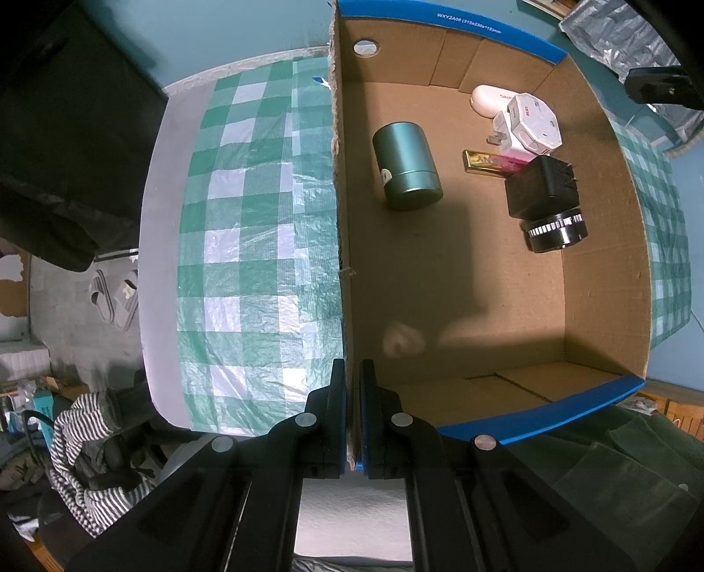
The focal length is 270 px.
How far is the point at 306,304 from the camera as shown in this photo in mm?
211

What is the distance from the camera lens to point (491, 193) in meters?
0.212

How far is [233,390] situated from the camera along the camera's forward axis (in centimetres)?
20.9

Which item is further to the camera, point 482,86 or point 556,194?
point 482,86

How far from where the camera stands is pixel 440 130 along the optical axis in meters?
0.213

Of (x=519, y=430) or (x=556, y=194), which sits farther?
(x=556, y=194)

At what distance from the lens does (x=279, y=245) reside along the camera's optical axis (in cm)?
21.2

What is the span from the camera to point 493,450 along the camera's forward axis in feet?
0.201

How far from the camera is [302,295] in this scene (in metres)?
0.211

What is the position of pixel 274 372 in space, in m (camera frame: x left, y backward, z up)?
(0.062, -0.210, -0.063)

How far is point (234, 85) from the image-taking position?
0.710ft

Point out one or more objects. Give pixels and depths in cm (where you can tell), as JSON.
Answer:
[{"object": "green metal can", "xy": [407, 165], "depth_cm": 17.1}, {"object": "black charger", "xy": [544, 187], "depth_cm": 15.3}, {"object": "white octagonal plug adapter", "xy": [535, 126], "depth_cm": 16.5}, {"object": "open cardboard box", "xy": [343, 220]}, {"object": "black ring", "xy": [557, 233]}, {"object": "white case", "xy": [489, 99], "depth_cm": 18.9}]

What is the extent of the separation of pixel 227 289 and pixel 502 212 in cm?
25.3

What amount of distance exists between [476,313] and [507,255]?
0.061m

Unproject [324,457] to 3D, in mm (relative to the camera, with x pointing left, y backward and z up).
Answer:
(7, -69, -47)

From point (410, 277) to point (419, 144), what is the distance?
104mm

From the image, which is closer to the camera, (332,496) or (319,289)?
(319,289)

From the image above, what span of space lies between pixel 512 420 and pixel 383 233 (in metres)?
0.162
